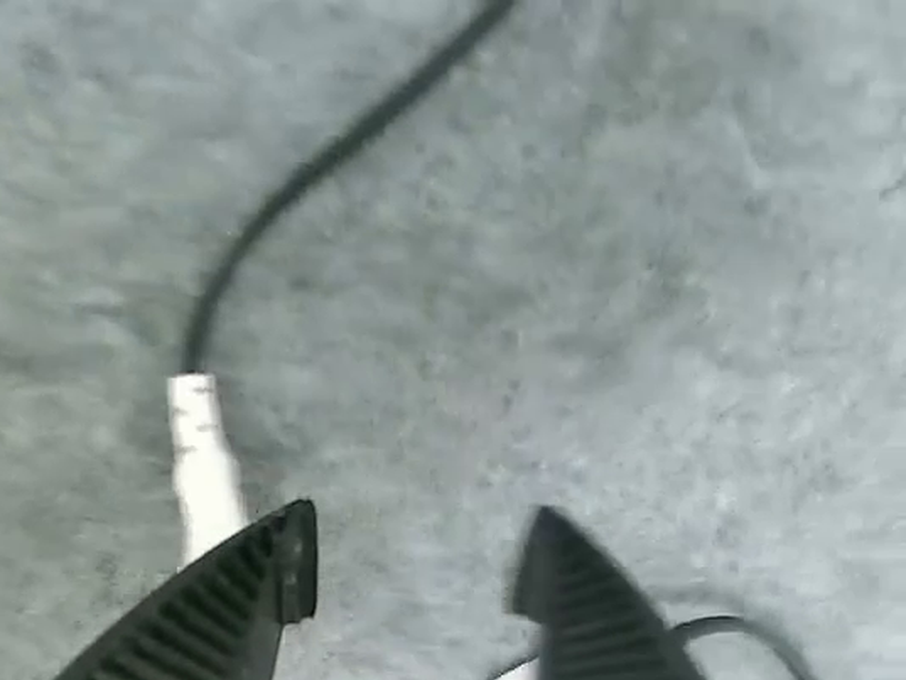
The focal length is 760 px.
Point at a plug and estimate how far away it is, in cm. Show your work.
Position in the image: (201, 456)
Edge pixels: (173, 470), (237, 463)
Size in the image = sqrt((237 - 173)^2 + (470 - 463)^2) = 64 px
Physical size ≈ 1.3 cm
Depth = focal length * physical size / size in the image = 760 * 1.3 / 64 = 15.4 cm
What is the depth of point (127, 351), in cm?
15.1
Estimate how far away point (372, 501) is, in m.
0.173
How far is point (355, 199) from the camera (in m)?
0.153
